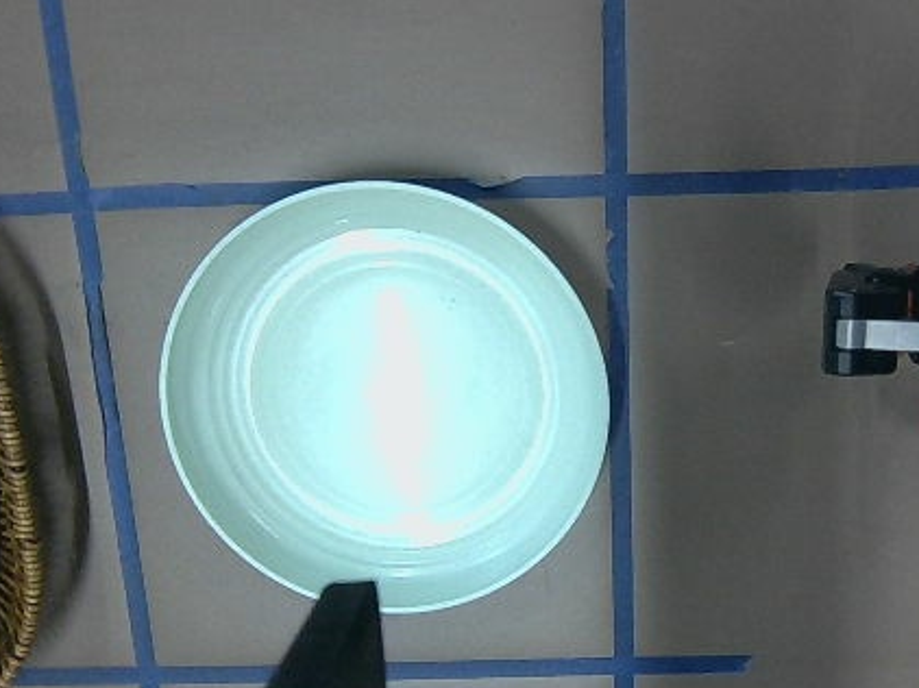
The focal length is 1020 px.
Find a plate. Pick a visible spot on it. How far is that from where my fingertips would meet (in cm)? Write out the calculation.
Where the fingertips would meet: pixel (685, 607), depth ≈ 15.9 cm
Plate: pixel (384, 384), depth ≈ 46.3 cm
Forward = object depth − fingertip depth = 46.3 − 15.9 = 30.4 cm
Right of the fingertips ≈ -11.5 cm
Down from the fingertips ≈ -2.8 cm
Distance = √(forward² + right² + down²) = √(30.4² + (-11.5)² + (-2.8)²) = 32.6 cm
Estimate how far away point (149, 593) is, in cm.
49.6
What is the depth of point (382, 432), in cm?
46.9
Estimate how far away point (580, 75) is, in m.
0.44
